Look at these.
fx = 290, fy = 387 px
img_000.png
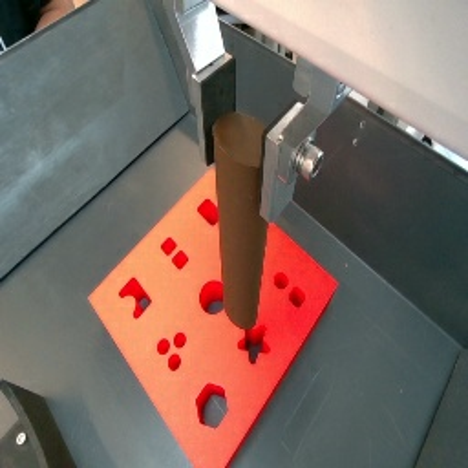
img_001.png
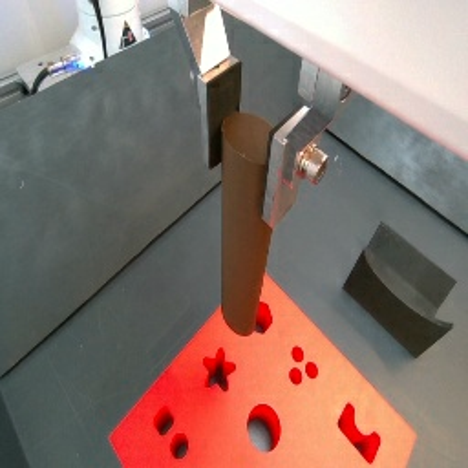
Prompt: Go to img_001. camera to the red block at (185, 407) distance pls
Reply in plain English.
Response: The camera is 0.302 meters from the red block at (185, 407).

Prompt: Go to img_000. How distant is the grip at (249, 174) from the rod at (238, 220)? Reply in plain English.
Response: roughly 0.027 meters

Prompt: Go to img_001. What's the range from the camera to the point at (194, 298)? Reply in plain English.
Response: That's 0.416 meters.

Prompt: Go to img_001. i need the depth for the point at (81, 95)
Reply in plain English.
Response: About 0.385 meters.

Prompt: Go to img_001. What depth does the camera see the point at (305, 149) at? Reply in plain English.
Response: Its depth is about 0.117 meters.

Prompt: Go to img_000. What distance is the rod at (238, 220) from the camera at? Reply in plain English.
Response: Looks like 0.156 meters.

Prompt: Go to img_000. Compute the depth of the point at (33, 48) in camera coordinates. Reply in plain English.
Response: Close to 0.459 meters.

